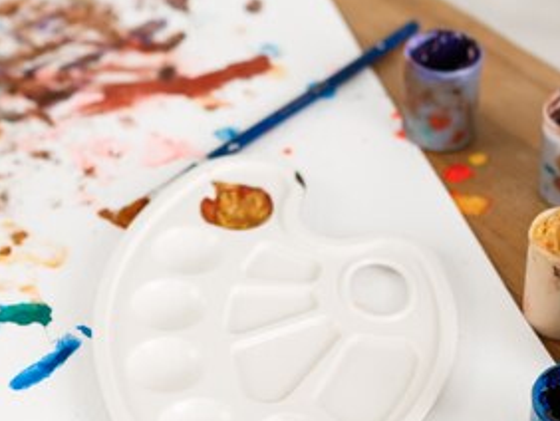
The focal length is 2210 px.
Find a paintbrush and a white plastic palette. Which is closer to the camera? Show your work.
Paintbrush: pixel (277, 116), depth ≈ 104.5 cm
White plastic palette: pixel (265, 342), depth ≈ 93.3 cm
Depths: 93.3 < 104.5
Closer to the camera: white plastic palette
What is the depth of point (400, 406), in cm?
90.2
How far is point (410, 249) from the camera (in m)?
0.970
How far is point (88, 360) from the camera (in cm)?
93.0
